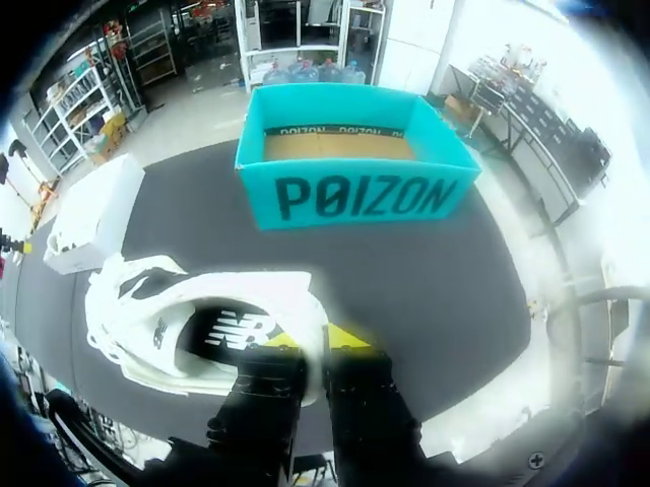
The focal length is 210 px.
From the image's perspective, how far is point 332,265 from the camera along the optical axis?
0.364m

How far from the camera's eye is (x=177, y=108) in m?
2.072

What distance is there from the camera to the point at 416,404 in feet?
0.844

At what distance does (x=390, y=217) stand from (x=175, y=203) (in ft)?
1.552

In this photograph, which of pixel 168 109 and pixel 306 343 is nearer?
pixel 306 343

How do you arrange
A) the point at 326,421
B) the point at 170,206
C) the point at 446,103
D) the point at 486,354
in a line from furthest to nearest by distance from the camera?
1. the point at 446,103
2. the point at 170,206
3. the point at 486,354
4. the point at 326,421

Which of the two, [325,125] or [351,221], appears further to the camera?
[325,125]

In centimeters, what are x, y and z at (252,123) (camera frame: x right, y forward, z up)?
(-12.2, 33.7, 22.7)

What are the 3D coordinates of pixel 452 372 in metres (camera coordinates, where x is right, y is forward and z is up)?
(0.240, 0.279, -0.227)

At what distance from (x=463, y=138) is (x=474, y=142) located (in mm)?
191

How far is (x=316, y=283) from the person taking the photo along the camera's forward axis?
13.72 inches

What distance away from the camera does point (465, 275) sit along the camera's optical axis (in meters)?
0.363

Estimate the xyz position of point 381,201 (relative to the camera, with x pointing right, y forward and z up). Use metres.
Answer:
(0.104, 0.341, 0.075)

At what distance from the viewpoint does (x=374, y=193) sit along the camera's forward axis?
321 mm

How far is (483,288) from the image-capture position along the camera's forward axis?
350 mm

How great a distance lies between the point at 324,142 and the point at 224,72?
3822 millimetres

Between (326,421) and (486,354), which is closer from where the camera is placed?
(326,421)

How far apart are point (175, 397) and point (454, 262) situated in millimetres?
591

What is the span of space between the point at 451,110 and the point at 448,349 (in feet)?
9.697

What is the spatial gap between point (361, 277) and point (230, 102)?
8.812 ft

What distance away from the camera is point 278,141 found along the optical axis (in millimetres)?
484

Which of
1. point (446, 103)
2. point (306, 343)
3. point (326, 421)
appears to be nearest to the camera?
point (306, 343)

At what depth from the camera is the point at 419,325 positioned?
32.0 centimetres
